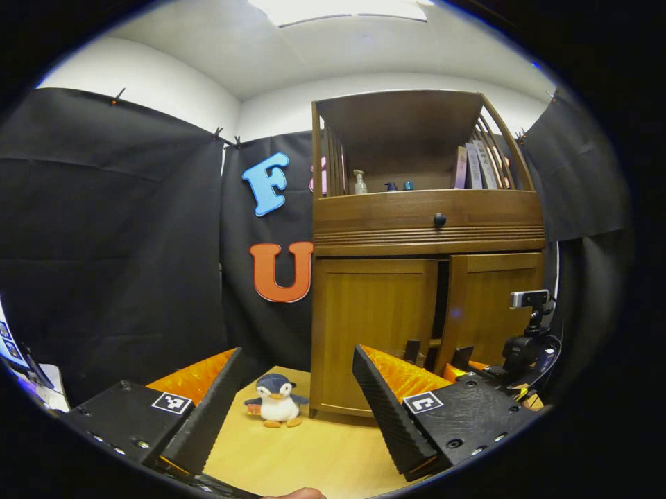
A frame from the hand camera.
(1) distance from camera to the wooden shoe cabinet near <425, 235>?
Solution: 42.1 centimeters.
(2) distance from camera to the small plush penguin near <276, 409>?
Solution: 44.0 centimeters.
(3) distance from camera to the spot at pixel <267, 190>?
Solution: 98.5 centimeters.
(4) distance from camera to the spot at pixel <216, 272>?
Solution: 87.6 centimeters.
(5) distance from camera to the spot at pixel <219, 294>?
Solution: 87.0 centimeters.
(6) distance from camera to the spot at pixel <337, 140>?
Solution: 76.4 centimeters.
